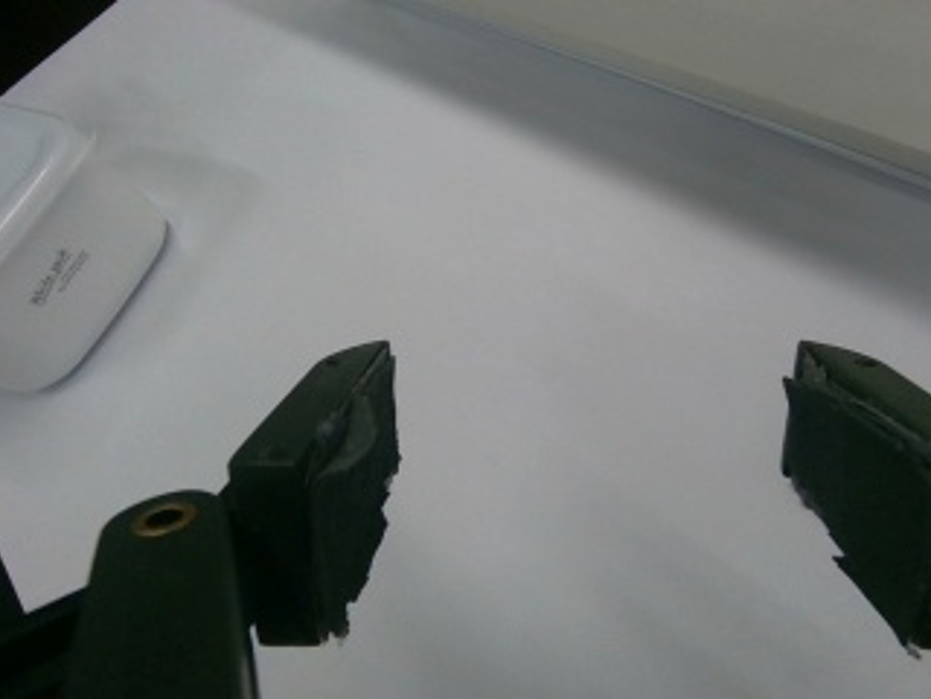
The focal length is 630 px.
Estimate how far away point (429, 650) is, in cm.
18.8
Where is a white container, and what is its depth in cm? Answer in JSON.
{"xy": [42, 237], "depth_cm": 24.8}
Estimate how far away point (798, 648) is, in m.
0.161
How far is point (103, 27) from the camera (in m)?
0.428
